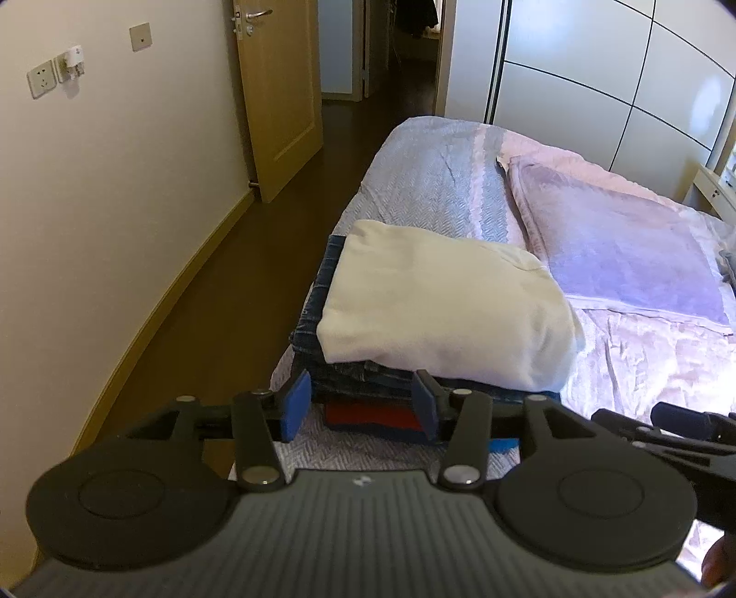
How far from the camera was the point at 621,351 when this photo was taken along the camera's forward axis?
1.735 feet

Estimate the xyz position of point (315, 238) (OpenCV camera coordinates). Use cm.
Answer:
(-21.1, -27.9, 154.7)

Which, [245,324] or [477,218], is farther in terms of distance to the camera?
[245,324]

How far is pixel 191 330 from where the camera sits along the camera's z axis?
1227 millimetres

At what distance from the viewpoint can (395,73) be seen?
10.041 ft

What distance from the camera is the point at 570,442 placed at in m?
0.064

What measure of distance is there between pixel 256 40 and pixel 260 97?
0.916ft

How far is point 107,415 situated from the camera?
0.979 meters

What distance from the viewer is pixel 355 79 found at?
2.573 m

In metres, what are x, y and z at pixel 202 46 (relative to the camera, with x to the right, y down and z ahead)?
(-0.607, -0.967, 0.943)

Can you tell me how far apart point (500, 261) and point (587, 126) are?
1.968 meters

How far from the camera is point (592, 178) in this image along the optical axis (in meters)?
0.924

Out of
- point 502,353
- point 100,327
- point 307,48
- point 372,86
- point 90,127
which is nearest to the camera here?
point 502,353

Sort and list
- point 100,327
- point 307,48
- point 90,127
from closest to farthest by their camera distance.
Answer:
1. point 90,127
2. point 100,327
3. point 307,48

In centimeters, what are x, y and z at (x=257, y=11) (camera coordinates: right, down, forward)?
(-43.6, -120.3, 101.1)

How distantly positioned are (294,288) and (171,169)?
0.685 metres

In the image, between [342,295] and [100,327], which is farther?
[100,327]

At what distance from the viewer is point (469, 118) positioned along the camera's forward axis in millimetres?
1751

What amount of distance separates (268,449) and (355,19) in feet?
10.310

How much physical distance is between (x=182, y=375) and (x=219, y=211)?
0.765m

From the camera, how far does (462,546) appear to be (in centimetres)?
4.3

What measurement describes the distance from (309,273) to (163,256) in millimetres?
610
